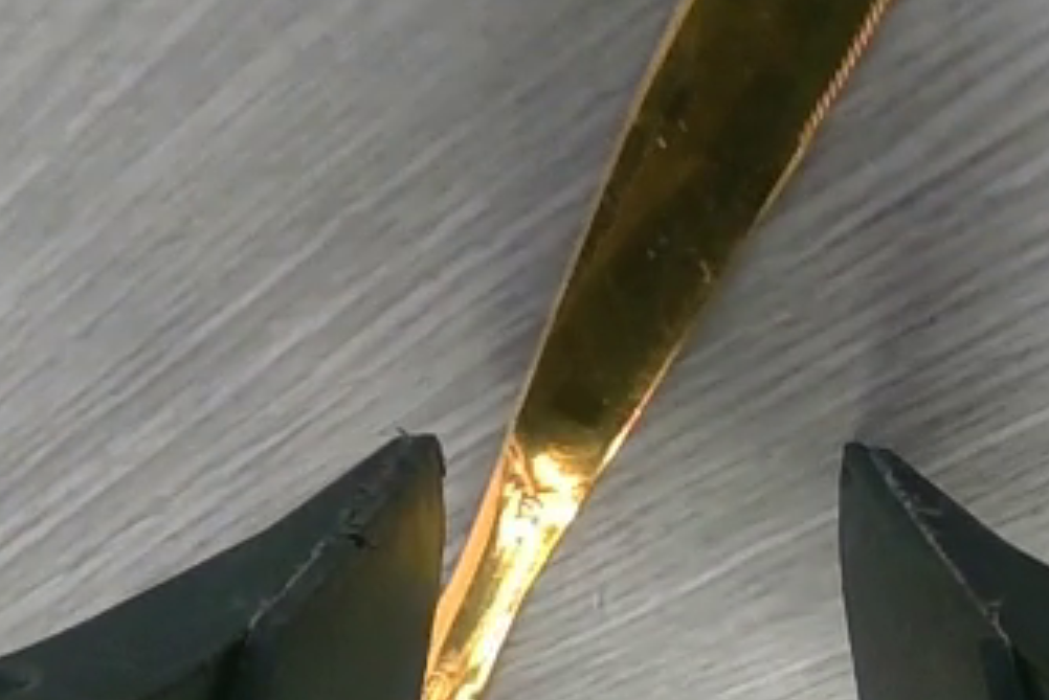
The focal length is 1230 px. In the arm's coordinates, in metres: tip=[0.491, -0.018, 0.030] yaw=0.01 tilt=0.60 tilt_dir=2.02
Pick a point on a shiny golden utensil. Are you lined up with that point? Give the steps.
Shiny golden utensil: at (783, 4)
Spot straight below the gripper: (660, 443)
Gap right in the picture ≈ 0.015 m
Gap up in the picture ≈ 0.056 m
Picture right, in the arm's axes = (cos(yaw), sin(yaw)) = (cos(0.01), sin(0.01)) = (1.000, 0.010)
Picture up, in the arm's axes = (-sin(yaw), cos(yaw)) = (-0.010, 1.000)
Move = gap right · picture right + gap up · picture up = 0.015 · (1.000, 0.010) + 0.056 · (-0.010, 1.000) = (0.014, 0.056) m
New position = tip + move = (0.491, -0.018) + (0.014, 0.056) = (0.505, 0.038) m
Distance to move = √(0.014² + 0.056²) = 0.058 m
Lined up (within 0.02 m)? 0.058 ≥ 0.02, so no
